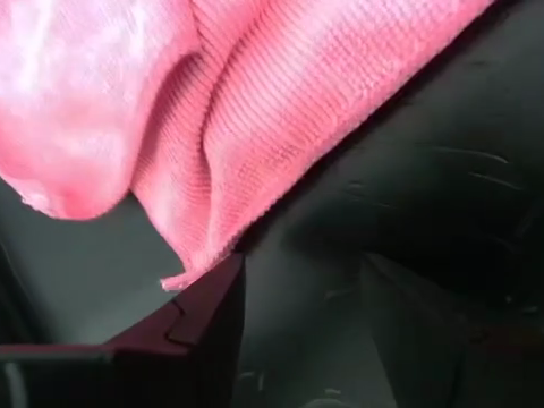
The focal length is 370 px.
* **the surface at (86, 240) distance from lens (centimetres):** 14.9
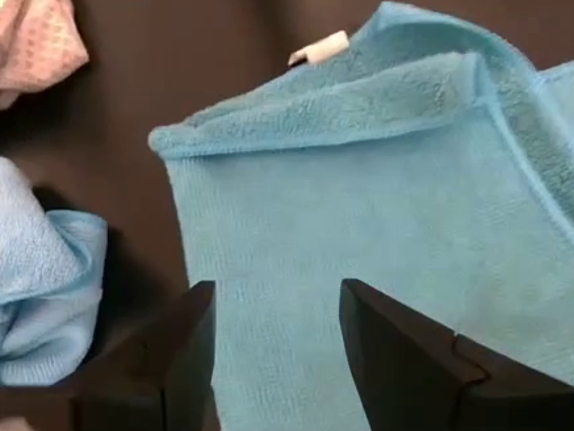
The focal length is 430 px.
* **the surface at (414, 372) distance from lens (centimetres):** 7.0
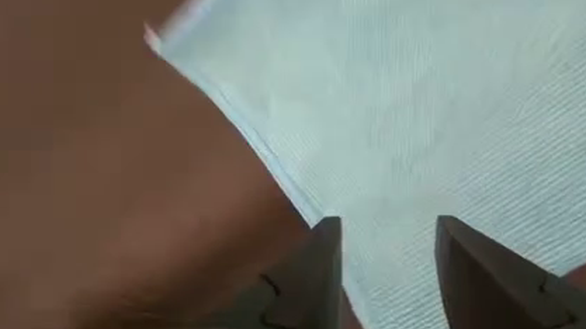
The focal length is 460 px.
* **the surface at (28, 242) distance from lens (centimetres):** 23.5
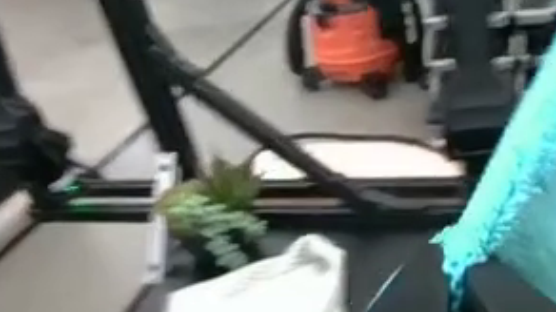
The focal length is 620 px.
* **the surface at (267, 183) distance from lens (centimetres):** 81.9
